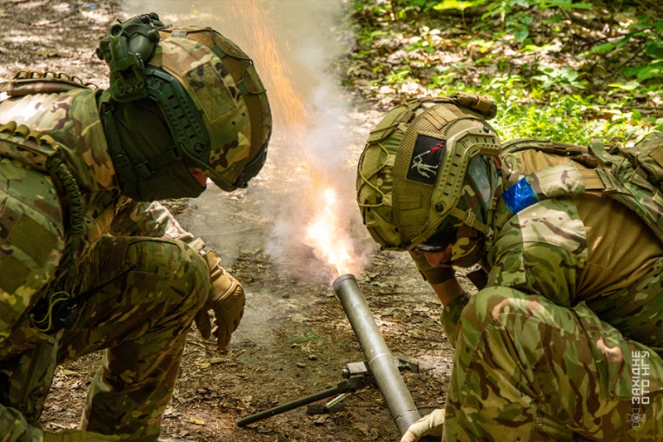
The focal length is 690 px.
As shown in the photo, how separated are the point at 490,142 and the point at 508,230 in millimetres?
362

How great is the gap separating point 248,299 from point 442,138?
2.57 meters

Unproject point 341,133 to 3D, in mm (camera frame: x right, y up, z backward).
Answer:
(113, 948, -7516)

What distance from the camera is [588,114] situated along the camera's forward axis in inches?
293

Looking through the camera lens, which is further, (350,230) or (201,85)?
(350,230)

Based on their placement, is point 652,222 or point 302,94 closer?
point 652,222

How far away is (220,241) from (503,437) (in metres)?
3.39

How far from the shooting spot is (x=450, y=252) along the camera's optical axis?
2.98 m

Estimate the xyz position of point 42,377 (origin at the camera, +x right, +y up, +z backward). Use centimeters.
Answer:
(-121, -66, -289)

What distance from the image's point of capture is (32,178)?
8.30 ft

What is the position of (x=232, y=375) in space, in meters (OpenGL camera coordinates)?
(-0.60, -0.93, -4.17)

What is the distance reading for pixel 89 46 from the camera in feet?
32.0

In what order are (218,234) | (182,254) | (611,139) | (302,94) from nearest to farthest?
(182,254) → (218,234) → (611,139) → (302,94)

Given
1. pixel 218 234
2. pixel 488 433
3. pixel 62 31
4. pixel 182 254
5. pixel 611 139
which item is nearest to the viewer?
pixel 488 433

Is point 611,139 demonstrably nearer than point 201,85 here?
No

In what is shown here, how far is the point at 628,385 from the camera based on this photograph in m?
2.61

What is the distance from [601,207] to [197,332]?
9.32 feet

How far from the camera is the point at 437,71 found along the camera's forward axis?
8.59m

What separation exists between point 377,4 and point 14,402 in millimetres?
8574

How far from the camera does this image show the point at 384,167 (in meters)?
2.80

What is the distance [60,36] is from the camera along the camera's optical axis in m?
10.1

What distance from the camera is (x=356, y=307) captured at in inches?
149

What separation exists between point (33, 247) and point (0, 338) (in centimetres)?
34
